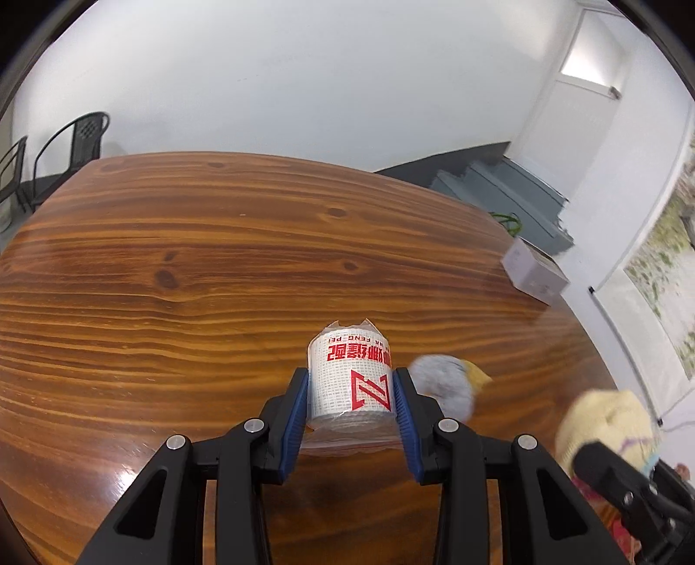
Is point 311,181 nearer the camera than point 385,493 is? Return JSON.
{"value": false}

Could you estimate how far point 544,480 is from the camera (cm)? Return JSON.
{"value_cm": 4.7}

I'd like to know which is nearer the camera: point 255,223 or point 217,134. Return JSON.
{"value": "point 255,223"}

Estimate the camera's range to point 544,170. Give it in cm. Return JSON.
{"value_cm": 125.4}

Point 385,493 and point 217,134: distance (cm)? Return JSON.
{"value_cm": 176.3}

